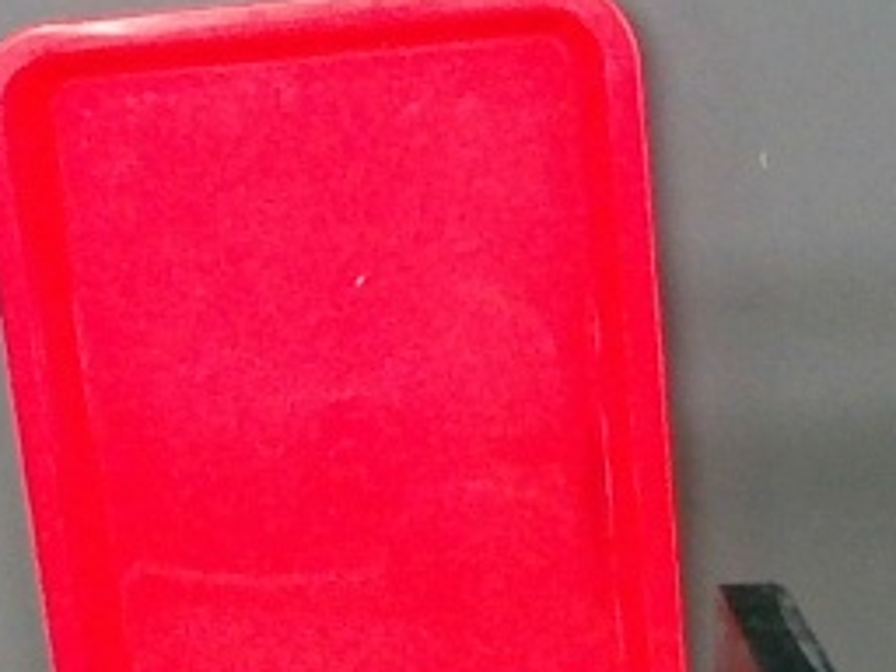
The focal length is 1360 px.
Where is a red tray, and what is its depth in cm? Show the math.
Location: (323, 246)
Endpoints: (19, 431), (660, 367)
Span in pixels = √((660 − 19)² + (431 − 367)²) = 644 px
Physical span ≈ 26.7 cm
Depth = focal length × physical span ÷ span in pixels = 1360 × 26.7 ÷ 644 = 56.4 cm
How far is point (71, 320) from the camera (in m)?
0.57
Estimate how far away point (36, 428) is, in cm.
56.9
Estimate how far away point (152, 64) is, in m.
0.56
